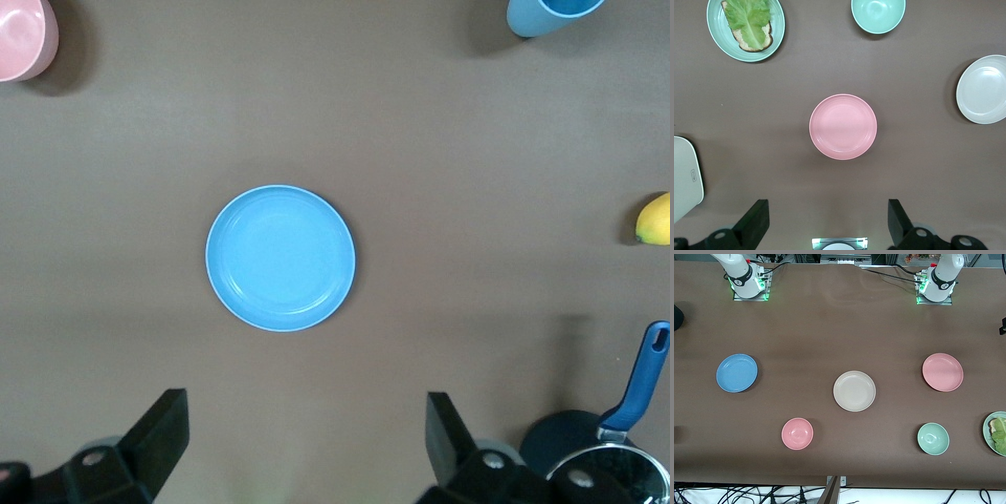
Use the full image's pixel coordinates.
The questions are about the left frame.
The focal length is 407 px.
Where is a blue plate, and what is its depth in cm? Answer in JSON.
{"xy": [281, 259], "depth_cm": 55.6}
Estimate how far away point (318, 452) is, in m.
0.623
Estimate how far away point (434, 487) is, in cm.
8.8
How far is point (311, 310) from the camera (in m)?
0.565
